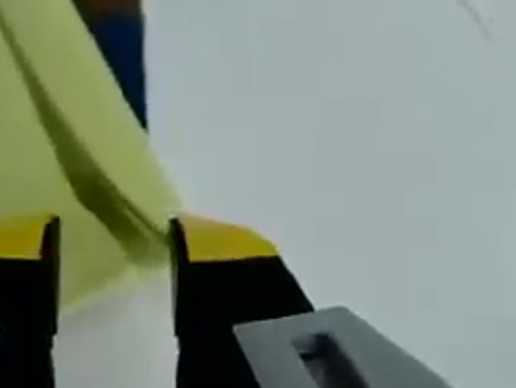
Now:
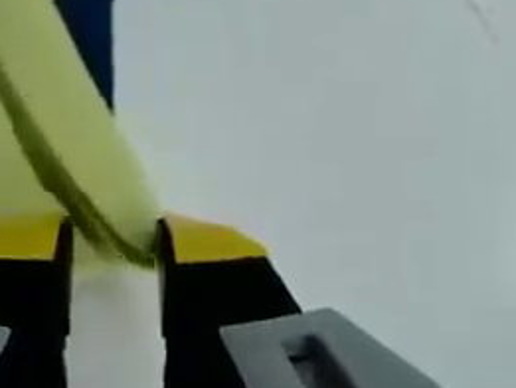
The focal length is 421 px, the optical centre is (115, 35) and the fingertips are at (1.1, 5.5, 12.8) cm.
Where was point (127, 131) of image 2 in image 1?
[159, 149]
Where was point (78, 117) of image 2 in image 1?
[114, 136]
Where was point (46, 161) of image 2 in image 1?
[86, 179]
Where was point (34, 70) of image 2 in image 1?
[71, 92]
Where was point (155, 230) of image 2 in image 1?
[169, 230]
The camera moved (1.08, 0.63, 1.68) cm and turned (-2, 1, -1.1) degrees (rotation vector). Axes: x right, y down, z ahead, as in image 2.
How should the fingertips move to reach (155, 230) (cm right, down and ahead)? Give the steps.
Match in image 1: (169, 230)
Lens distortion: too large to triangulate
Estimated depth ≈ 12.2 cm
Right of the camera ≈ 1.3 cm
Down from the camera ≈ 6.1 cm
Offset = (right, down, depth) - fingertips = (1.3, 6.1, 12.2) - (1.1, 5.5, 12.8) = (0.2, 0.6, -0.6) cm
Would closing now pinch that exact spot? yes
